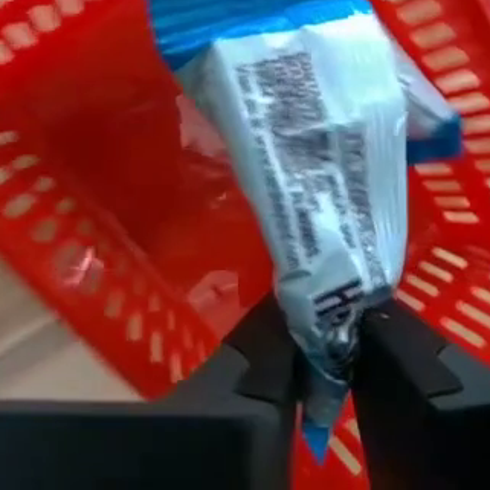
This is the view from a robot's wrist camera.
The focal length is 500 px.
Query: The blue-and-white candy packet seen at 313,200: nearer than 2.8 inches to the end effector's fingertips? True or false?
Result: true
